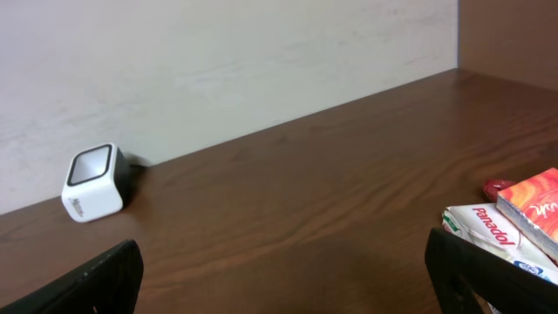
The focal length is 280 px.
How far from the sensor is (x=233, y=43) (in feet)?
1.742

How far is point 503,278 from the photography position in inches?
2.50

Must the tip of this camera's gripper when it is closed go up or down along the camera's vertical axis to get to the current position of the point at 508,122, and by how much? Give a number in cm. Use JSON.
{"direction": "up", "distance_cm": 8.5}

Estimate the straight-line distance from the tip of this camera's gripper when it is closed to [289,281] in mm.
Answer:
209

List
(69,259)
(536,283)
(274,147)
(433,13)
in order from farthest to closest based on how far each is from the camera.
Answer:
1. (433,13)
2. (274,147)
3. (69,259)
4. (536,283)

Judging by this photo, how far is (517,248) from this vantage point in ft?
0.735

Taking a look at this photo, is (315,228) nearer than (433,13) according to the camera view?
Yes

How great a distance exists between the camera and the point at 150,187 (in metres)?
0.517

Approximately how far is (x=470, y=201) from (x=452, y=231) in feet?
0.197

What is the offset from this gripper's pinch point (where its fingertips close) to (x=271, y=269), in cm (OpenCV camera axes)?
(-0.5, 8.6, 20.5)

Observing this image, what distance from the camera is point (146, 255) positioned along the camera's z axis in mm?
365

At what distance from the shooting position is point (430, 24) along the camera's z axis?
594 millimetres

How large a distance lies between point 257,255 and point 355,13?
49.1cm

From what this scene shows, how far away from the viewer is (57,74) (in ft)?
1.626

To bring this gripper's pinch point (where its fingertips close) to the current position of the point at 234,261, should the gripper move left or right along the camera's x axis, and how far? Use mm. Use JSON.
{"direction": "left", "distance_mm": 48}

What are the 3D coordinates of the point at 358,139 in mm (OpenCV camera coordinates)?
(140, -28, 482)

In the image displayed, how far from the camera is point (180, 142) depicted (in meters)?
0.595

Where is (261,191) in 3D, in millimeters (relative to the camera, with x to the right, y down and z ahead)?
(-21, 53, 422)

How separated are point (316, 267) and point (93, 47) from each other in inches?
20.11

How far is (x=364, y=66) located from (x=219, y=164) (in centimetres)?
36.9

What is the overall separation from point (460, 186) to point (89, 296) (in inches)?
14.71

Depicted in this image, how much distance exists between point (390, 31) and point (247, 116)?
0.345 m

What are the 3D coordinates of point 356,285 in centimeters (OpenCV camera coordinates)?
(7.4, 12.1, 26.1)

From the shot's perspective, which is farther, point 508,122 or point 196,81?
point 196,81

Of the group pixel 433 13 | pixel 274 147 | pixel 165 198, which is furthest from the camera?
pixel 433 13

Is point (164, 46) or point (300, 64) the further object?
point (300, 64)

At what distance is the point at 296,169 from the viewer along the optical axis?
45.0 centimetres
